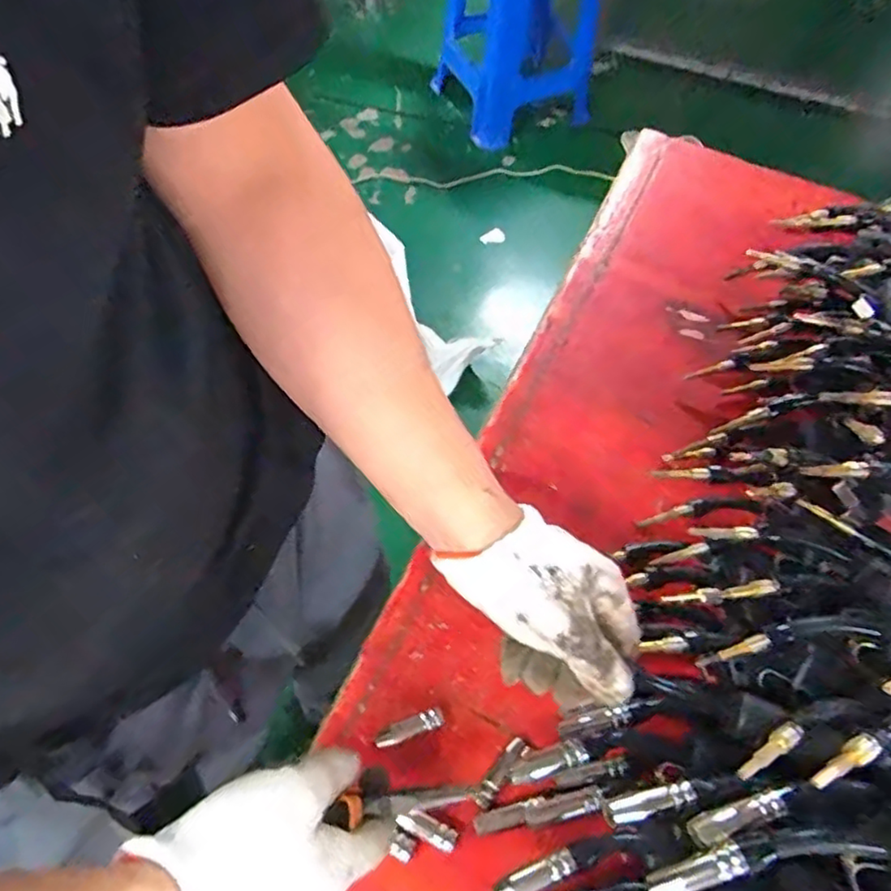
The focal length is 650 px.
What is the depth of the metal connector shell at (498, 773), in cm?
48.0
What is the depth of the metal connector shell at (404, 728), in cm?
49.2
